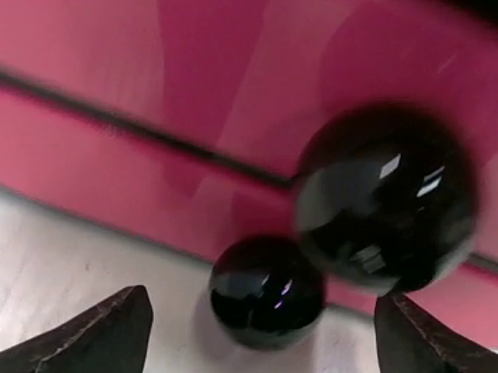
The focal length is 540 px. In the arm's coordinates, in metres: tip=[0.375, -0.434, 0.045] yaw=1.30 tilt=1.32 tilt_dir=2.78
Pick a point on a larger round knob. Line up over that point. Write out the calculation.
Larger round knob: at (388, 198)
Spot straight below the gripper: (259, 301)
Offset right in the image ≈ -0.001 m
Offset up in the image ≈ -0.004 m
Image right, in the arm's axes = (cos(yaw), sin(yaw)) = (cos(1.30), sin(1.30)) = (0.267, 0.964)
Image up, in the arm's axes = (-sin(yaw), cos(yaw)) = (-0.964, 0.267)
Move = offset right × image right + offset up × image up = -0.001 × (0.267, 0.964) + (-0.004) × (-0.964, 0.267) = (0.004, -0.002) m
New position = tip + move = (0.375, -0.434) + (0.004, -0.002) = (0.379, -0.436) m
Distance to move = √(0.004² + (-0.002)²) = 0.004 m
Lined up before moving (within 0.02 m)? 0.004 < 0.02, so yes
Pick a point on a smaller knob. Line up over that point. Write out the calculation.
Smaller knob: at (266, 294)
Spot straight below the gripper: (259, 301)
Offset right in the image ≈ -0.004 m
Offset up in the image ≈ -0.004 m
Image right, in the arm's axes = (cos(yaw), sin(yaw)) = (cos(1.30), sin(1.30)) = (0.267, 0.964)
Image up, in the arm's axes = (-sin(yaw), cos(yaw)) = (-0.964, 0.267)
Move = offset right × image right + offset up × image up = -0.004 × (0.267, 0.964) + (-0.004) × (-0.964, 0.267) = (0.003, -0.005) m
New position = tip + move = (0.375, -0.434) + (0.003, -0.005) = (0.378, -0.439) m
Distance to move = √(0.003² + (-0.005)²) = 0.006 m
Lined up before moving (within 0.02 m)? 0.006 < 0.02, so yes
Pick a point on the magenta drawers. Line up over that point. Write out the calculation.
Magenta drawers: at (125, 44)
Spot straight below the gripper: (259, 301)
Offset right in the image ≈ -0.044 m
Offset up in the image ≈ 0.020 m
Image right, in the arm's axes = (cos(yaw), sin(yaw)) = (cos(1.30), sin(1.30)) = (0.267, 0.964)
Image up, in the arm's axes = (-sin(yaw), cos(yaw)) = (-0.964, 0.267)
Move = offset right × image right + offset up × image up = -0.044 × (0.267, 0.964) + 0.020 × (-0.964, 0.267) = (-0.031, -0.037) m
New position = tip + move = (0.375, -0.434) + (-0.031, -0.037) = (0.344, -0.471) m
Distance to move = √((-0.031)² + (-0.037)²) = 0.048 m
Lined up before moving (within 0.02 m)? 0.048 ≥ 0.02, so no
